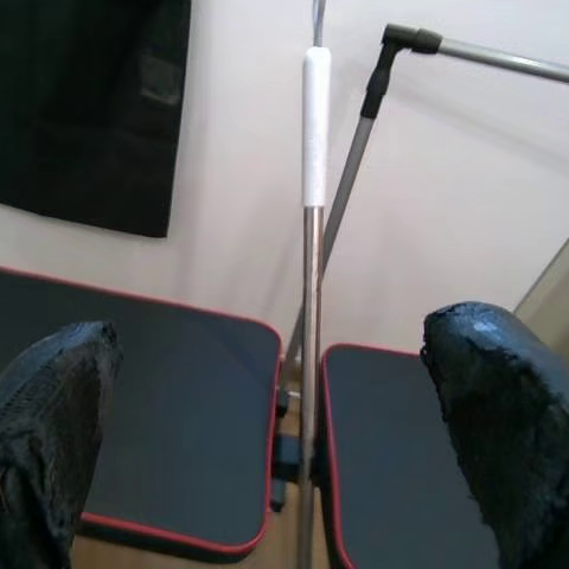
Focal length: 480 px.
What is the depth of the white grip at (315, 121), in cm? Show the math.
Actual span ≈ 14.8 cm
Edge pixels: (312, 205), (318, 48)
Apparent span = √((318 - 312)² + (205 - 48)²) = 157 px
Distance from the camera = focal length × actual span / apparent span = 480 × 14.8 / 157 = 45.2 cm
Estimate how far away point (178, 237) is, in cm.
94.8
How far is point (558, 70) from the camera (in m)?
0.556
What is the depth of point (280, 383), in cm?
57.5
